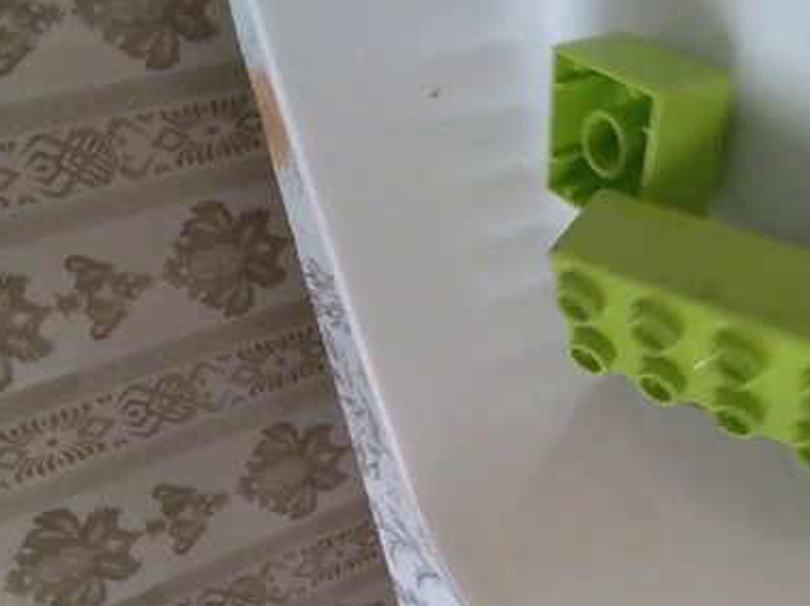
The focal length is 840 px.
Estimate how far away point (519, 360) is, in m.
0.21
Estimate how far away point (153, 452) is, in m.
0.49
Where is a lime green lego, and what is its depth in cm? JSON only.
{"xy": [791, 339], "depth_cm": 13.5}
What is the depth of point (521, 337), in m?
0.21
